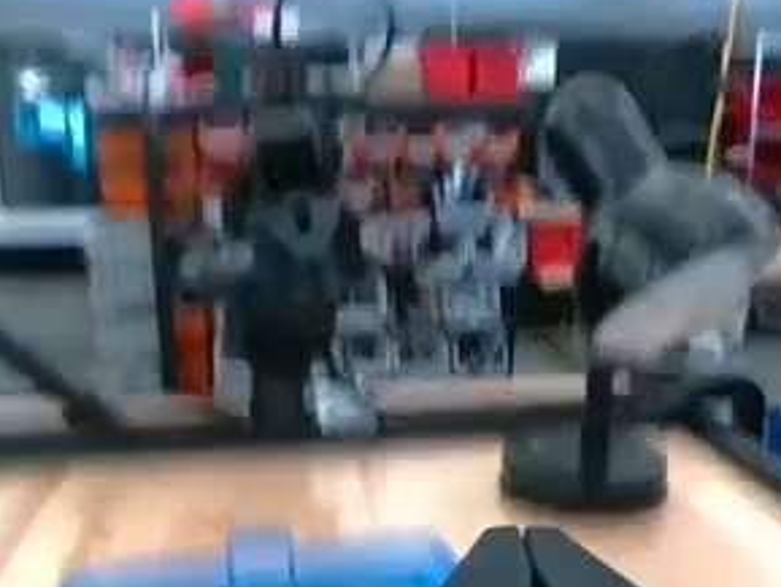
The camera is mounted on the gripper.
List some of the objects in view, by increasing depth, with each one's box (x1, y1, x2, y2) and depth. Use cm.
red storage bin: [419, 43, 473, 100]; 216.4 cm
red storage bin: [470, 43, 522, 100]; 220.7 cm
storage shelf: [95, 95, 532, 124]; 225.9 cm
red storage bin: [527, 219, 584, 287]; 242.7 cm

